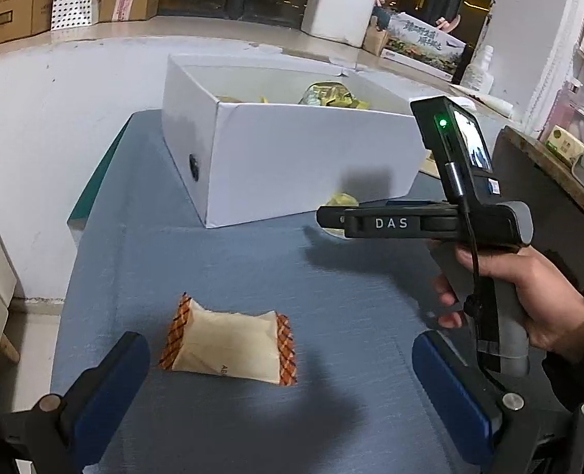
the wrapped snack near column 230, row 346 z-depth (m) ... 0.188
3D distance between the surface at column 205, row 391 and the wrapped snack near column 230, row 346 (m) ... 0.034
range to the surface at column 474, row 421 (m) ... 0.062
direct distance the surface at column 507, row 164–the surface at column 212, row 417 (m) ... 0.953
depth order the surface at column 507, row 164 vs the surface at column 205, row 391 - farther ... surface at column 507, row 164
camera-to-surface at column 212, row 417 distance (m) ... 0.163
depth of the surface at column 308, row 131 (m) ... 0.261
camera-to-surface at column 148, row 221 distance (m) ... 0.272
